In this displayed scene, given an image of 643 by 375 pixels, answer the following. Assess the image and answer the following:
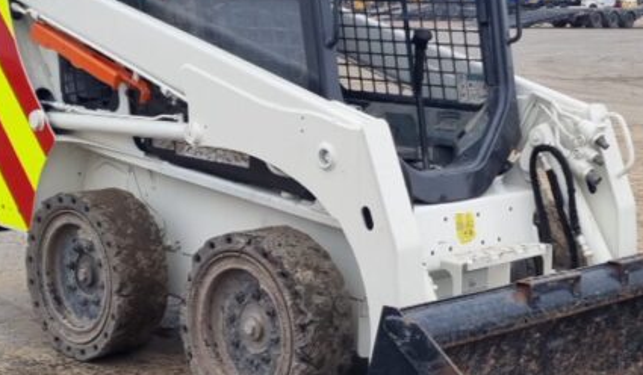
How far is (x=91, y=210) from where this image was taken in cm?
469

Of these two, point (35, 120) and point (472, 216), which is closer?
point (472, 216)

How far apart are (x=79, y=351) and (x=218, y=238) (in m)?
1.03

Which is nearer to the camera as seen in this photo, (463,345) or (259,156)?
(463,345)

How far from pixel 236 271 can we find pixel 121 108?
1.04 m

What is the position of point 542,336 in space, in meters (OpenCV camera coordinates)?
(0.70, 0.47, 3.78)

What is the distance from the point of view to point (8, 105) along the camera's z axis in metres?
5.26

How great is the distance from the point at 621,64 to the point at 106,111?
19649mm

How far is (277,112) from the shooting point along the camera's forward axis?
158 inches

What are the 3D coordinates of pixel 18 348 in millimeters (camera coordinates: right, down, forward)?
(-1236, 661, 5028)

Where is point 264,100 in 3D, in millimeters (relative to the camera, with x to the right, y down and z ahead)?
(-191, -290, 4059)

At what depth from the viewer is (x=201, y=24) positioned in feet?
15.3

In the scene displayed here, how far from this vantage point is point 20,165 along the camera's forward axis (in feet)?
17.4

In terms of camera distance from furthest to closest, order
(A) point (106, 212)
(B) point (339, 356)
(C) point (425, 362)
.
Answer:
(A) point (106, 212), (B) point (339, 356), (C) point (425, 362)

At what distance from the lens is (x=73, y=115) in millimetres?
4947

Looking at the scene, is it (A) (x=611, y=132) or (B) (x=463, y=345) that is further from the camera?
(A) (x=611, y=132)

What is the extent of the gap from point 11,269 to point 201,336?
231 centimetres

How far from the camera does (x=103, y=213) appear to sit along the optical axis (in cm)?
469

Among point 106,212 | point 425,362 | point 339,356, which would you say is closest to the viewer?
point 425,362

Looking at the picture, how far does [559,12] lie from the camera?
461 cm

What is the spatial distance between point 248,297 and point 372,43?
4.55ft

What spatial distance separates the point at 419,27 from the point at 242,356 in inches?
61.5

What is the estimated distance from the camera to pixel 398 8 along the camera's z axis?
16.2 feet
